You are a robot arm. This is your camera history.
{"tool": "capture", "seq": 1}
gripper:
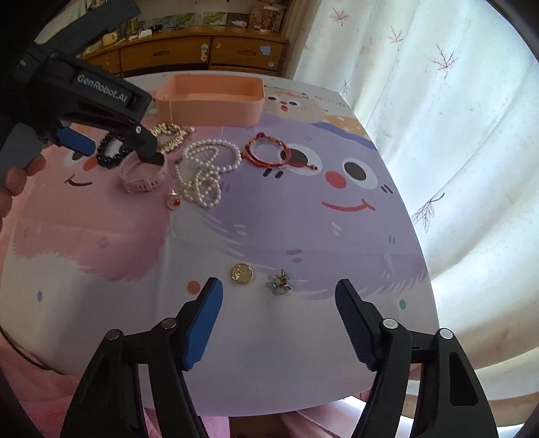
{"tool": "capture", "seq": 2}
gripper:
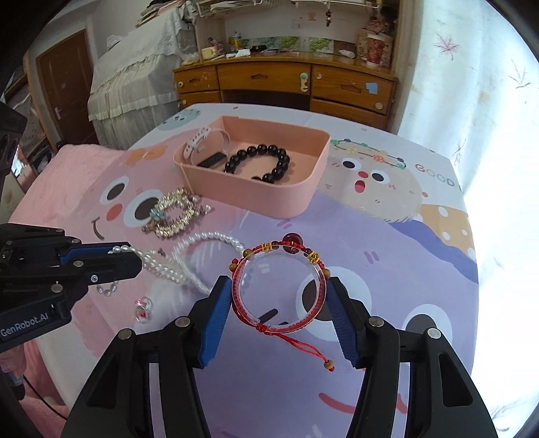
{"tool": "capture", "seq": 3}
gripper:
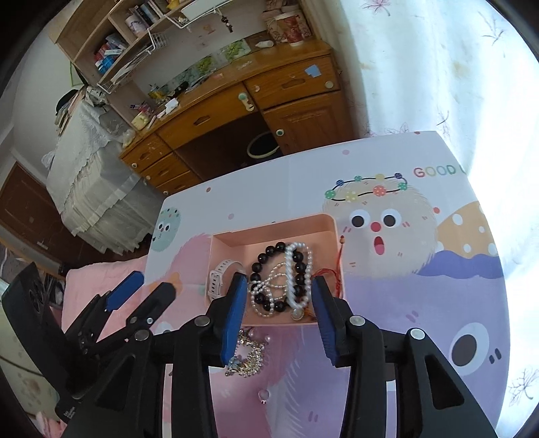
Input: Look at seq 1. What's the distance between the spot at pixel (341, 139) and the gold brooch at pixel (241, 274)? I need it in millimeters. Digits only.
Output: 301
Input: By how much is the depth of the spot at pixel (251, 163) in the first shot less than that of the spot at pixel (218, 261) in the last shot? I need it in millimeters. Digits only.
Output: 39
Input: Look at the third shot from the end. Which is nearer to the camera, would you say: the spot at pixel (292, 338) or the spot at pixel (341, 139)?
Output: spot at pixel (292, 338)
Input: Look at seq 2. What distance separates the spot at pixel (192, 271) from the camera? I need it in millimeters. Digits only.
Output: 186
